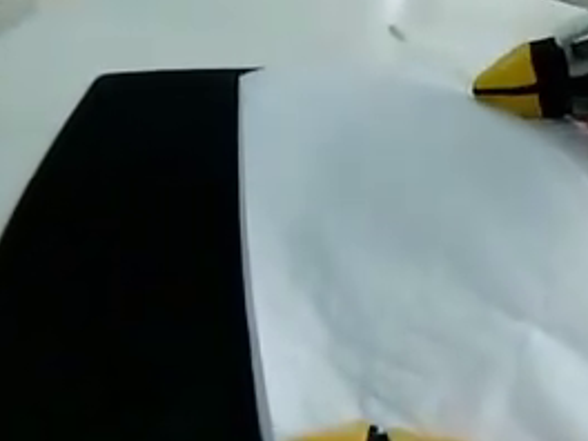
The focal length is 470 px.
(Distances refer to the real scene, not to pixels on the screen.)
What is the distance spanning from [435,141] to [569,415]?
168 mm

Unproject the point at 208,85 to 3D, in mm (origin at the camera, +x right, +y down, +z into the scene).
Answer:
(-60, -90, 307)

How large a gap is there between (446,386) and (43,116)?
27.8 cm

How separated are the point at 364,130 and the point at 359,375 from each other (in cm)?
15.8

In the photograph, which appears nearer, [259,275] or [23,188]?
[259,275]

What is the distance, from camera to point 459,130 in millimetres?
259

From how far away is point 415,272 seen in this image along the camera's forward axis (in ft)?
0.555

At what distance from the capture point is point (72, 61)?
35.3cm

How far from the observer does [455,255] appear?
0.579 feet

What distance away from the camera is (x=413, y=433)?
0.119 meters

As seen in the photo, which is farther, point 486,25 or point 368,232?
point 486,25

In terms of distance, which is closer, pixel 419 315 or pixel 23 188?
pixel 419 315

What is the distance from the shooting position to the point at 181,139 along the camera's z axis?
0.249 meters

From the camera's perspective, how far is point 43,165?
0.224m

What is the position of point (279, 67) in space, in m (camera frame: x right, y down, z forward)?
(-0.013, -0.114, 0.341)

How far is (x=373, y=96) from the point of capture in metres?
0.295

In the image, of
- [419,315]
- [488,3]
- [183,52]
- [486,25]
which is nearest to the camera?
[419,315]

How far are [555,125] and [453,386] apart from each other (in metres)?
0.220

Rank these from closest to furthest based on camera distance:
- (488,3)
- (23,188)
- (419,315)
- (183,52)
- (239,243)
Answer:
1. (419,315)
2. (239,243)
3. (23,188)
4. (183,52)
5. (488,3)

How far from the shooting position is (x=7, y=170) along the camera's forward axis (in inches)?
8.74

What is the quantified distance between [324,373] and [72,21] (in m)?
0.501

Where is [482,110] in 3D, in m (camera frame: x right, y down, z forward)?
(0.121, -0.073, 0.283)

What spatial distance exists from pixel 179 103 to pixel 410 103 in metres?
0.148
